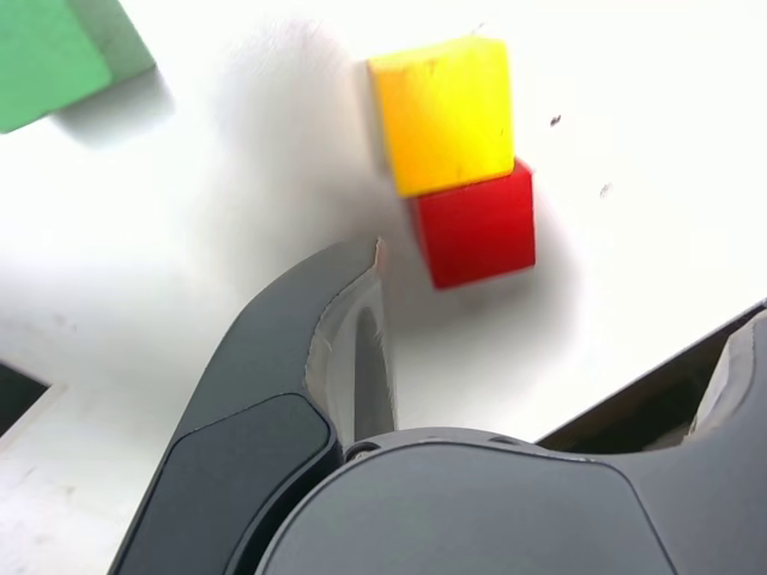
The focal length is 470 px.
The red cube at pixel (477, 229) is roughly 4.0 cm across.
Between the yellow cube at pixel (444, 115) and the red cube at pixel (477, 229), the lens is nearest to the yellow cube.
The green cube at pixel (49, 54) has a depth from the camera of 12.4 cm.
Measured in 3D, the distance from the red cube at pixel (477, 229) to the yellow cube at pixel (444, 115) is 4.1 cm.
